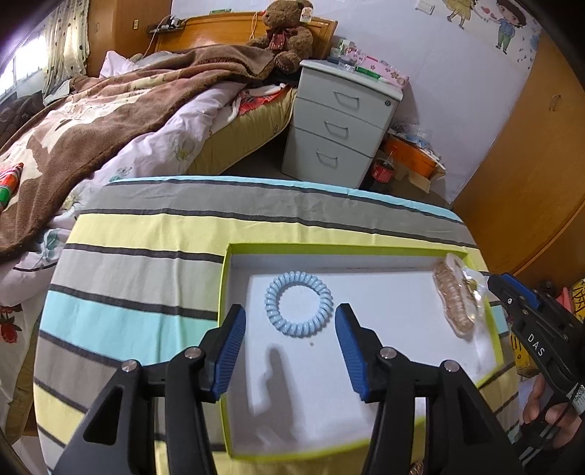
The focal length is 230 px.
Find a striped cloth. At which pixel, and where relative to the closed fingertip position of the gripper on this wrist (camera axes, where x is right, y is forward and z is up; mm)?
[146, 256], offset (-131, 47, 30)

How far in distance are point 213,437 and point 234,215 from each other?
200 millimetres

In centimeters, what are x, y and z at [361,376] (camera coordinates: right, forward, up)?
(2.6, 6.8, -4.4)

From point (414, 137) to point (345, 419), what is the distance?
126.3cm

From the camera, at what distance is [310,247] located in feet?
0.586

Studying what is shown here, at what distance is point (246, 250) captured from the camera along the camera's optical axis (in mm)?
171

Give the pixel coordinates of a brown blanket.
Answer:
(110, 110)

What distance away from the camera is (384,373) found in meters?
0.067

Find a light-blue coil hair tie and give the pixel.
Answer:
(299, 304)

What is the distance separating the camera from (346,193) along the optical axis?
0.274m

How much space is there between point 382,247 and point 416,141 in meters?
1.114

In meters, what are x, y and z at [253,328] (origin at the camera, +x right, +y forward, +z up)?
(-0.027, 0.161, -0.058)

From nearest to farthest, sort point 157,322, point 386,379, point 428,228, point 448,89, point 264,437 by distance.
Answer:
1. point 386,379
2. point 264,437
3. point 157,322
4. point 428,228
5. point 448,89

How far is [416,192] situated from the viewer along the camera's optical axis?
1.024 metres

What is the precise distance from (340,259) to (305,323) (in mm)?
65

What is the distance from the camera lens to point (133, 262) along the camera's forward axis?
171mm

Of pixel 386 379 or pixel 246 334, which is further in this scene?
pixel 246 334

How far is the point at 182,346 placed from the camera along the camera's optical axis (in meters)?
0.142

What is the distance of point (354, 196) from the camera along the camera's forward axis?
27.6cm

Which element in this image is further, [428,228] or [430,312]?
[428,228]

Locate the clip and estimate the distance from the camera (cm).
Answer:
(457, 300), 18.2 cm
